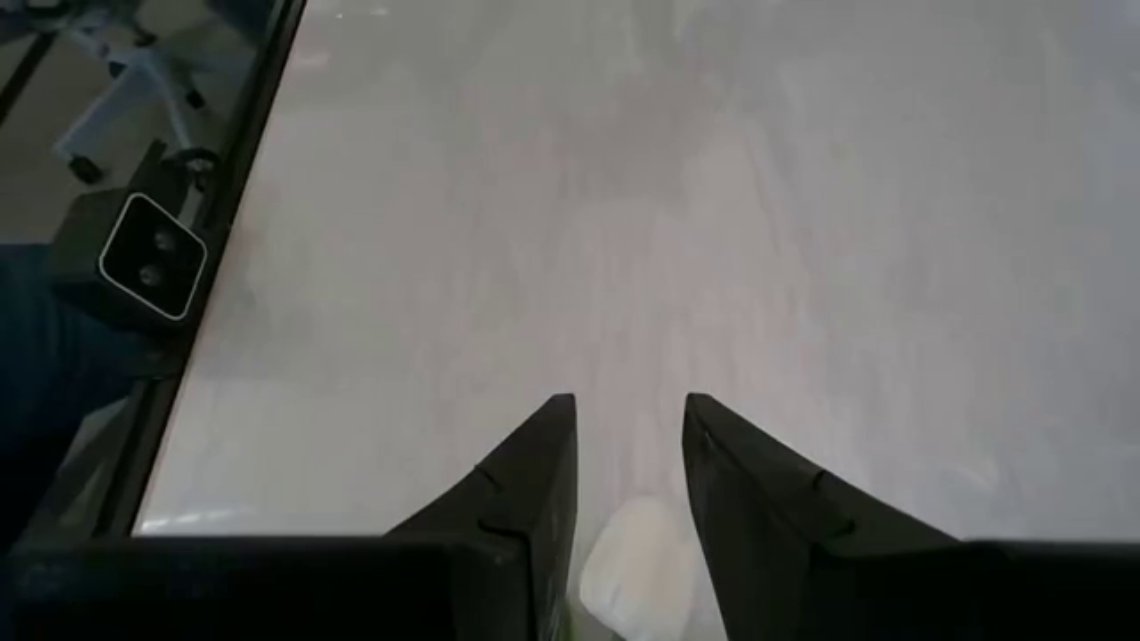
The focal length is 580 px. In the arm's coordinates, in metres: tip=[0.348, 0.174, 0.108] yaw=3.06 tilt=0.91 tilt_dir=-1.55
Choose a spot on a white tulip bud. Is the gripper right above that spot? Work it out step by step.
White tulip bud: pixel (635, 556)
Going straight down, the gripper lands at: (650, 526)
Offset right in the image ≈ -0.005 m
Offset up in the image ≈ -0.009 m
Image right, in the arm's axes = (cos(yaw), sin(yaw)) = (cos(3.06), sin(3.06)) = (-0.997, 0.082)
Image up, in the arm's axes = (-sin(yaw), cos(yaw)) = (-0.082, -0.997)
Move = offset right * image right + offset up * image up = -0.005 * (-0.997, 0.082) + (-0.009) * (-0.082, -0.997) = (0.006, 0.009) m
Target = tip + move = (0.348, 0.174) + (0.006, 0.009) = (0.354, 0.183) m
Length of the move = sqrt(0.006^2 + 0.009^2) = 0.011 m
Lined up (within 0.02 m)? 0.011 < 0.02, so yes
